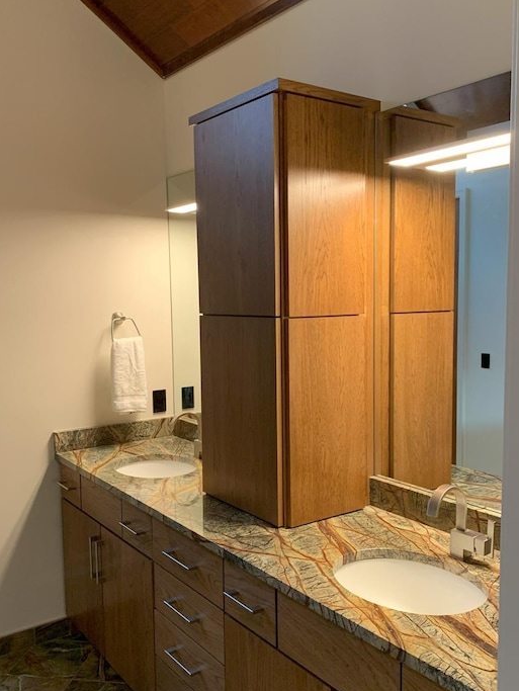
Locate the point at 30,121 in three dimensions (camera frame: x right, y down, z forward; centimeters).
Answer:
(-101, -99, 282)

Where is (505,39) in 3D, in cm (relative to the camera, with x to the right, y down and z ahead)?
(65, -81, 170)

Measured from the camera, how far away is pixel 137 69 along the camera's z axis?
309 centimetres

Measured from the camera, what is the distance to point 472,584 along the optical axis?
157cm

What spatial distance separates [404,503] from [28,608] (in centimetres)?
190

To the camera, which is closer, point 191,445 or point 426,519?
point 426,519

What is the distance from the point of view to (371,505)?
2.13 metres

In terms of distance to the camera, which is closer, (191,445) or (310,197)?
(310,197)

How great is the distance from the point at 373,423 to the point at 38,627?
6.29 feet

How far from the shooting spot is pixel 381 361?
211cm

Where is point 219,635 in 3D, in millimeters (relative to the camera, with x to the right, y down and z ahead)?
(-119, 855, 1833)

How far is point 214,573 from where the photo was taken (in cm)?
183

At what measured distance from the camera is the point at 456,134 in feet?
6.03

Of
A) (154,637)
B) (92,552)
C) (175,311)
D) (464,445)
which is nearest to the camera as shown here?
(464,445)

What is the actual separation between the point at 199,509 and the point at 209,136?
124 cm

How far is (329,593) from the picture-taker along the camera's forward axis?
148cm

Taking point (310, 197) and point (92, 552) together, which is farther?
point (92, 552)

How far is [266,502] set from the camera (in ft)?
6.45

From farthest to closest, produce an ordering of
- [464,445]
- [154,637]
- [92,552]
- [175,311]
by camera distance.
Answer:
[175,311] > [92,552] > [154,637] > [464,445]

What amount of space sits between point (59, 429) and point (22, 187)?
110 cm

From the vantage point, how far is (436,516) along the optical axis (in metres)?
1.81

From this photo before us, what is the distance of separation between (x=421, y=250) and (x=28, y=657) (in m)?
2.39

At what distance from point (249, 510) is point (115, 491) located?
60cm
